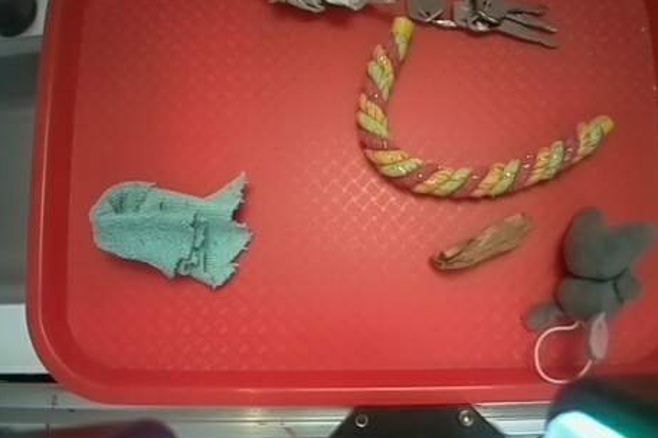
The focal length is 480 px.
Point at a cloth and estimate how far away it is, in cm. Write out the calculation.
Position in the image: (169, 228)
Edge pixels: (94, 239), (247, 230)
Size in pixels = √((247 - 94)² + (239 - 230)²) = 153 px
True size ≈ 8.5 cm
Distance from the camera = focal length × true size / size in pixels = 480 × 8.5 / 153 = 26.7 cm
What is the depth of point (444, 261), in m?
0.280
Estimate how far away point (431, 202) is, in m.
0.289
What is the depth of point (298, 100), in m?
0.291
